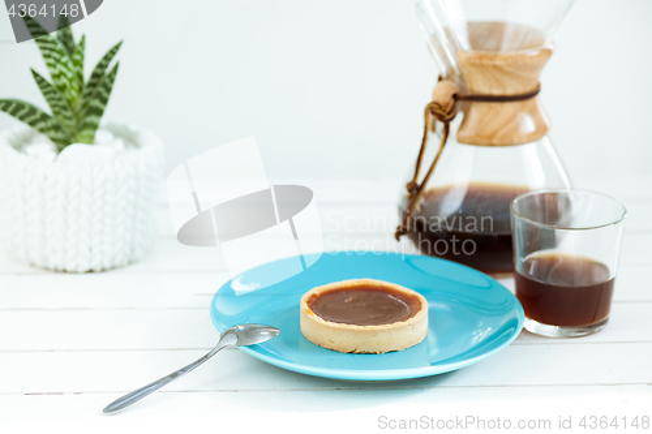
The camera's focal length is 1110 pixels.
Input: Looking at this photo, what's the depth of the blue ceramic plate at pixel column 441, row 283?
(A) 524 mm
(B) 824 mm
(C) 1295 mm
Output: (B)
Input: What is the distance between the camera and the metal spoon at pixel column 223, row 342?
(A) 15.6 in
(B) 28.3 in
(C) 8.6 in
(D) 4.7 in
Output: (B)
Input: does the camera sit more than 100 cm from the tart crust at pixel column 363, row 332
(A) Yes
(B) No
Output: (B)
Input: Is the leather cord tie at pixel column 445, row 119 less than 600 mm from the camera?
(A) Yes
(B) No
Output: (B)
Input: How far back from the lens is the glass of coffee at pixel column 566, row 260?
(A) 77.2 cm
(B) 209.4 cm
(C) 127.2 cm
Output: (A)
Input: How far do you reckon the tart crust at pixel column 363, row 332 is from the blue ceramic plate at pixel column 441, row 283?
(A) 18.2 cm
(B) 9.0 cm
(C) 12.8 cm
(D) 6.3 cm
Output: (C)
